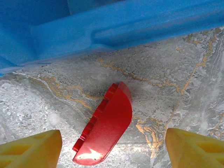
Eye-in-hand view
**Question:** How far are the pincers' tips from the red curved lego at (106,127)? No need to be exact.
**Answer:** The red curved lego at (106,127) lies roughly 0.01 m from the fingertips.

